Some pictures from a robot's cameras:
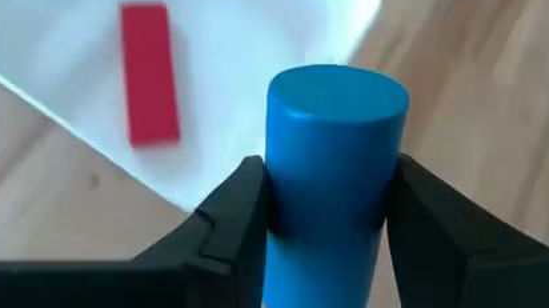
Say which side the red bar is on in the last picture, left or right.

left

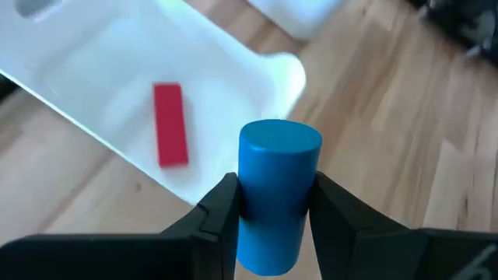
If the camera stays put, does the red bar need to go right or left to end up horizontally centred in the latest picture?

right

